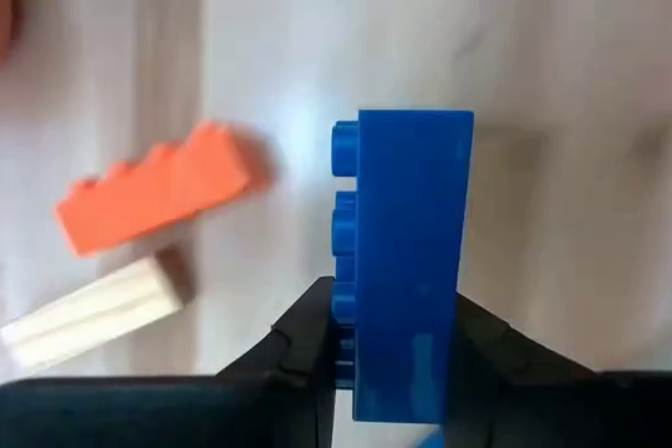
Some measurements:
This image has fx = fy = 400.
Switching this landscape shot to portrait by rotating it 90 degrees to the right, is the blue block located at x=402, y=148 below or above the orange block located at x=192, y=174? below
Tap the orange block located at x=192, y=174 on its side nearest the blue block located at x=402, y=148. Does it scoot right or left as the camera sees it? left
